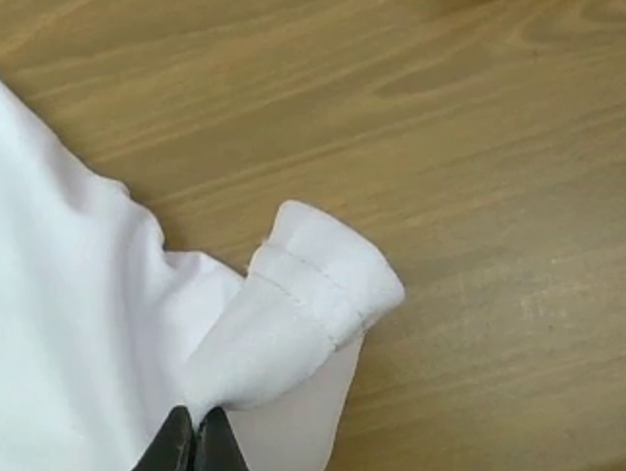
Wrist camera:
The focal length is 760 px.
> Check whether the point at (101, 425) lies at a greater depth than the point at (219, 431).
Yes.
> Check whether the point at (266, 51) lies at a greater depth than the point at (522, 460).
Yes.
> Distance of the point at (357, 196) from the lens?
Approximately 0.31 m.
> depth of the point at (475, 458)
Approximately 0.28 m.
